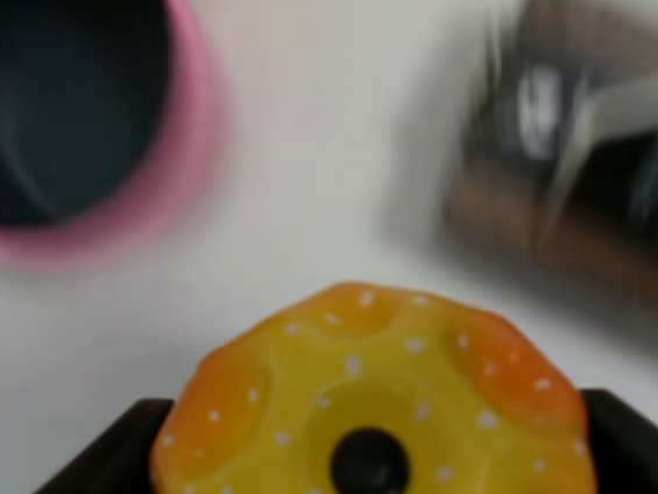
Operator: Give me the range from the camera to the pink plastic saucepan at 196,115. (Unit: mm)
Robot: Close to 214 millimetres.
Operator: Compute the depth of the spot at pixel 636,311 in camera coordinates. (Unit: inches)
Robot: Maybe 8.2 inches.
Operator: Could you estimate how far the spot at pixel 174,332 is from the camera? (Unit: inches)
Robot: It's about 8.5 inches away.
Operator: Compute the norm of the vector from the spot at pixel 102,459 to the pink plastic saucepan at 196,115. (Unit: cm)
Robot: That's roughly 14.3 centimetres.
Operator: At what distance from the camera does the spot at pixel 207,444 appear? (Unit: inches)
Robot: 3.3 inches.
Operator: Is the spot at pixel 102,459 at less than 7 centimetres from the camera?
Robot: No
